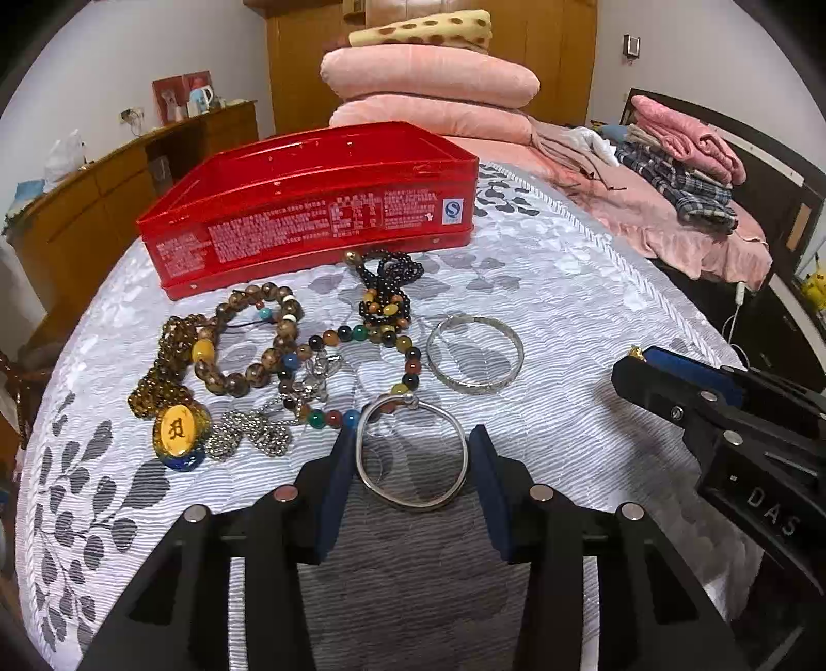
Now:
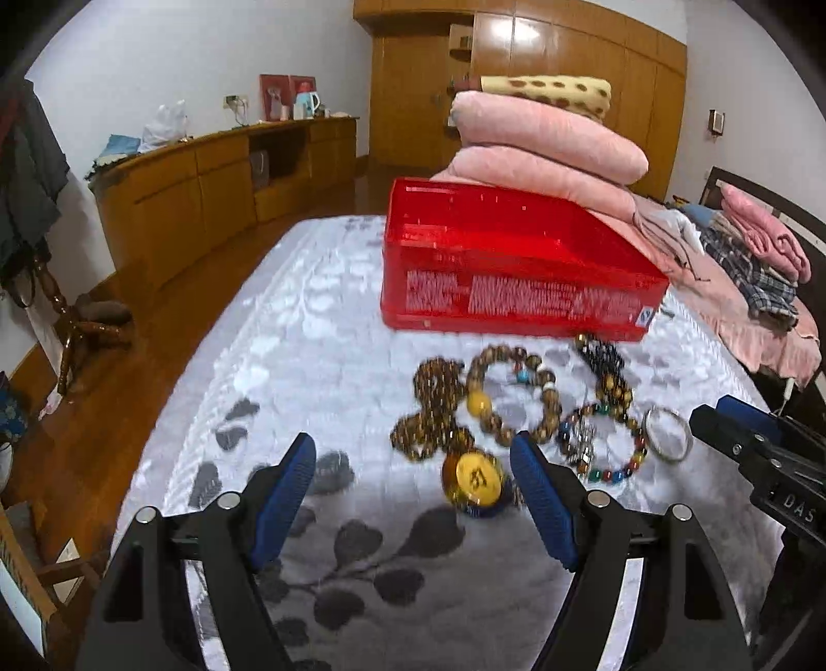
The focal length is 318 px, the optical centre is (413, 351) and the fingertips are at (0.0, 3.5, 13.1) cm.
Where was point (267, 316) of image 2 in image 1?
[96, 318]
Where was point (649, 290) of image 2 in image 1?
[441, 177]
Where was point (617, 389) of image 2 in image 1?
[373, 304]
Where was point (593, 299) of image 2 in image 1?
[356, 206]
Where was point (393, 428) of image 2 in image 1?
[133, 391]
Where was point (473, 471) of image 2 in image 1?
[173, 422]
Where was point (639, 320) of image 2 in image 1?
[446, 217]
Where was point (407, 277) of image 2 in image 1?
[158, 250]
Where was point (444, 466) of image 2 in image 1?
[157, 420]
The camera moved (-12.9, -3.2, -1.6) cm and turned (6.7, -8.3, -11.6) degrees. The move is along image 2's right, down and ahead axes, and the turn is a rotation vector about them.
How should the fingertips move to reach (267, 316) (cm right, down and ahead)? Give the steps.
In image 1: (96, 318)
Lens distortion: too large to triangulate
Depth ≈ 23.6 cm
Right of the camera ≈ -11.7 cm
Down from the camera ≈ -2.8 cm
From the fingertips = (right, down, depth) − fingertips = (-11.7, -2.8, 23.6) − (0.0, 3.5, 13.1) = (-11.7, -6.3, 10.5) cm
Between the fingers? no
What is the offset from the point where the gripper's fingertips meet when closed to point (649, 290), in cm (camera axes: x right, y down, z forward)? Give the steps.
In image 1: (441, 177)
Lens distortion: too large to triangulate
Depth ≈ 20.6 cm
Right of the camera ≈ 19.6 cm
Down from the camera ≈ -5.1 cm
From the fingertips = (right, down, depth) − fingertips = (19.6, -5.1, 20.6) − (0.0, 3.5, 13.1) = (19.6, -8.6, 7.5) cm
Between the fingers? no
